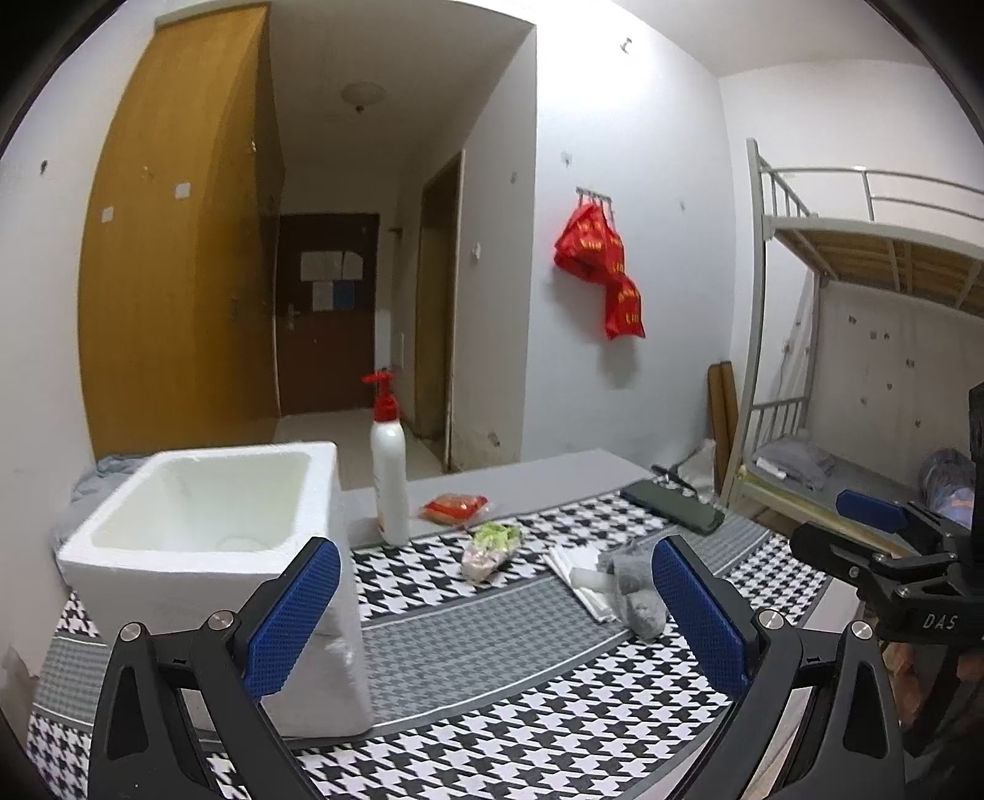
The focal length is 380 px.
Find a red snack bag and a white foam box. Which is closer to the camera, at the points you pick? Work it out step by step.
Red snack bag: pixel (449, 509), depth: about 47.9 cm
White foam box: pixel (186, 540), depth: about 24.0 cm
Comparison: 24.0 < 47.9
Closer to the camera: white foam box
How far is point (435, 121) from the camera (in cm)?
219.0
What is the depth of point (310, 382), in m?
3.52
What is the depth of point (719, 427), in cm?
211.2
